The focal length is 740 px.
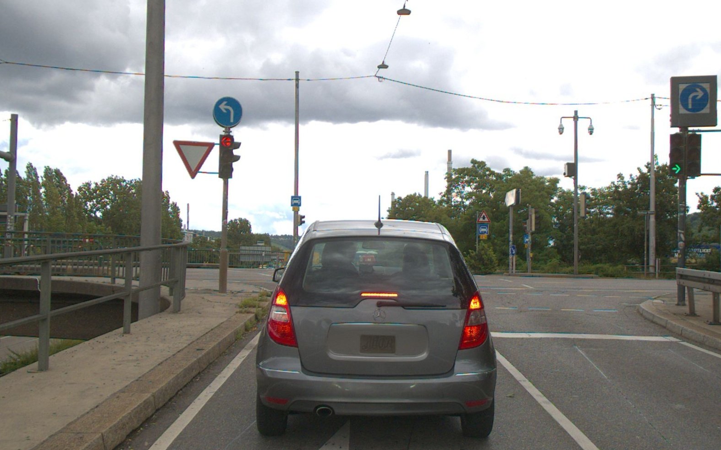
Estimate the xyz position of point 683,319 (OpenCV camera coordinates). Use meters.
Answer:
(5.40, 1.52, 12.20)

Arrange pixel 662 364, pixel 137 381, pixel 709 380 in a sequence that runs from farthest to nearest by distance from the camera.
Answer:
pixel 662 364 → pixel 709 380 → pixel 137 381

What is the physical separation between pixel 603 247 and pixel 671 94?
38731 millimetres

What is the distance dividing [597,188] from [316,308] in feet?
192

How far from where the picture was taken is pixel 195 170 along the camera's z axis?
1517 centimetres

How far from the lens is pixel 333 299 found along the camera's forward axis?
17.0 ft

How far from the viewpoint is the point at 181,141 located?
15.1 meters

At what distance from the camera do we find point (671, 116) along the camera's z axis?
50.2ft

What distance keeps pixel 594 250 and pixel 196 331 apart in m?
44.4

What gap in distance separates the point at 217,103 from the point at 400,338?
36.8 ft

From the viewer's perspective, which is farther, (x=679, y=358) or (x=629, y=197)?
(x=629, y=197)

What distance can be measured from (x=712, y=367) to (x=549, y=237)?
45279mm

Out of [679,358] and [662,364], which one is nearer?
[662,364]

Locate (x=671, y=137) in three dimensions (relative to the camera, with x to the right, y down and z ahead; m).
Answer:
(6.49, -1.75, 15.20)

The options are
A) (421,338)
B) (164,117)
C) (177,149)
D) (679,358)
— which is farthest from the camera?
(177,149)

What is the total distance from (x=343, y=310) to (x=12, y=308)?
1560 cm

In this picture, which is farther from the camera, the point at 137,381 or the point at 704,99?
the point at 704,99

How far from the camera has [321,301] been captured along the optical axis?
4.99 m

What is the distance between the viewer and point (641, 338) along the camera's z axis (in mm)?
10950

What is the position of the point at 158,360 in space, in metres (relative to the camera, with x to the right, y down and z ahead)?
(-1.98, 1.27, 7.34)

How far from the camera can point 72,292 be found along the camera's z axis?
53.7 ft

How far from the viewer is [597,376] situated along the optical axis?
26.0 feet

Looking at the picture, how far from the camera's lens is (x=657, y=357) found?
923 cm
